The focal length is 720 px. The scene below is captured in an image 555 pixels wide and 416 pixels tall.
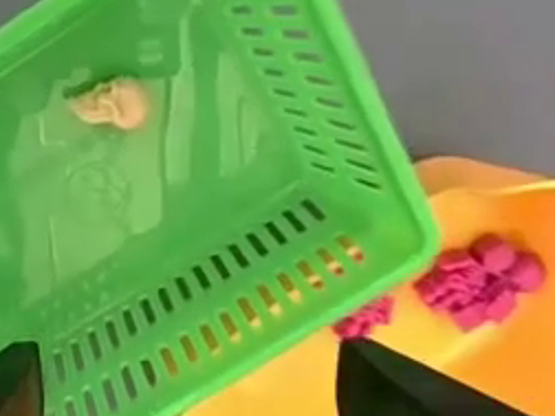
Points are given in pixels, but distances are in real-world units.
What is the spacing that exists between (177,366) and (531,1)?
0.531 ft

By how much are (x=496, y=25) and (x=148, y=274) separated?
138mm

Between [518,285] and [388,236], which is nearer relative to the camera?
[388,236]

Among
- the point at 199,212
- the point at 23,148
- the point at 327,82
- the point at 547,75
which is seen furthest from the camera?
the point at 547,75

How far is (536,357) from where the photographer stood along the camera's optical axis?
283mm

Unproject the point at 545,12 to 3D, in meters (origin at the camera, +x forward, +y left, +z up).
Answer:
(0.259, -0.083, 0.062)

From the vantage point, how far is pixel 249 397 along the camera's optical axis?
0.272 m

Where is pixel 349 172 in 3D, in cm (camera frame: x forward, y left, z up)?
(21.8, -1.9, 1.0)

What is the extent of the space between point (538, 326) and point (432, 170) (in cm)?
8.3

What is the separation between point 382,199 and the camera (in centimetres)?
21.3

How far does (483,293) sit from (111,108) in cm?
15.1

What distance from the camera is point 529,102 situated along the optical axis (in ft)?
0.882

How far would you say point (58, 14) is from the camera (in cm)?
15.2

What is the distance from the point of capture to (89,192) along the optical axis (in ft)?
0.737

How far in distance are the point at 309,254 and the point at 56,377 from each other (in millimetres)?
91

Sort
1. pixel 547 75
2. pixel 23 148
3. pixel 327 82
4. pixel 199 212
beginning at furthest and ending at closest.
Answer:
pixel 547 75 → pixel 199 212 → pixel 23 148 → pixel 327 82

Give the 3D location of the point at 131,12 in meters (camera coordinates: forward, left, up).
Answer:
(0.211, 0.043, 0.057)

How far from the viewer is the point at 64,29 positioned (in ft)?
0.673

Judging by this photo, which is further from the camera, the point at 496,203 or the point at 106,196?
the point at 496,203

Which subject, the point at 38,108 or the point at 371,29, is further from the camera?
the point at 371,29

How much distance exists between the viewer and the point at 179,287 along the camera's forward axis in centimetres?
23.5

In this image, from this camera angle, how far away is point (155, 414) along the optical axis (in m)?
0.197

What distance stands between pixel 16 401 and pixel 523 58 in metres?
0.223
